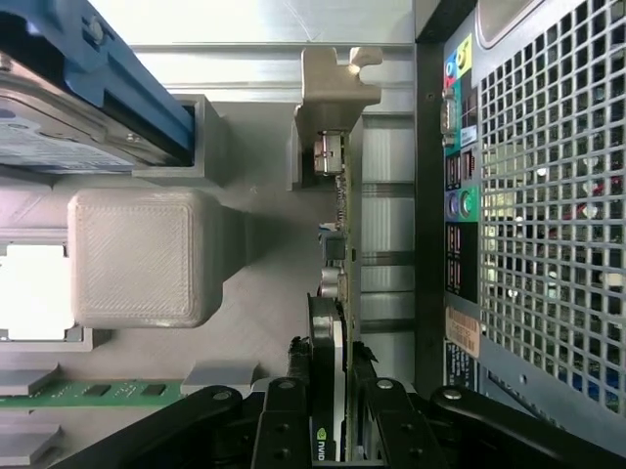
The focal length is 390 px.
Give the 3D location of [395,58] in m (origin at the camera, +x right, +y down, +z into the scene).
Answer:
(0.048, -0.105, 0.222)

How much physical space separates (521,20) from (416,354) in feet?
0.537

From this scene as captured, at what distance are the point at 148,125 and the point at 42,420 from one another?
191 mm

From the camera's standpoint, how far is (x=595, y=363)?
106 mm

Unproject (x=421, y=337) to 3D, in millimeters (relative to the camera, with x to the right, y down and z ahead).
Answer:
(60, 55, 213)

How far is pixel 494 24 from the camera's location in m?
0.157

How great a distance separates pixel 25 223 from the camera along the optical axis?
0.687 ft

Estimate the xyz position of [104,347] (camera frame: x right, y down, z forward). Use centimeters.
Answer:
(-11.8, 6.1, 21.6)

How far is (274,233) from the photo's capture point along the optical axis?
21.8cm

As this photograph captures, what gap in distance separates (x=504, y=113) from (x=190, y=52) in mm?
171

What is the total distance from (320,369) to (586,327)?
0.269ft

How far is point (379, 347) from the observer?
228 millimetres

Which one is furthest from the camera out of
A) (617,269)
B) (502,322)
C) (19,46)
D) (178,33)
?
(178,33)

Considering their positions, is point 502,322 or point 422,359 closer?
point 502,322

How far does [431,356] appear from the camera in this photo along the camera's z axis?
21.3 cm

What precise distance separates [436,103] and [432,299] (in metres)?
0.106

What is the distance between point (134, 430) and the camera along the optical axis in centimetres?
8.3

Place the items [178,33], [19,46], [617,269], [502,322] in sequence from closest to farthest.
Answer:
1. [19,46]
2. [617,269]
3. [502,322]
4. [178,33]

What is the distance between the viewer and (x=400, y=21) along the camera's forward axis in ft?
0.725

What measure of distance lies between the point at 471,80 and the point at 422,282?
0.104 meters

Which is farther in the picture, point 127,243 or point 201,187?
point 201,187

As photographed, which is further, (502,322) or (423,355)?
(423,355)

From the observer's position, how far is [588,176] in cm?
10.7
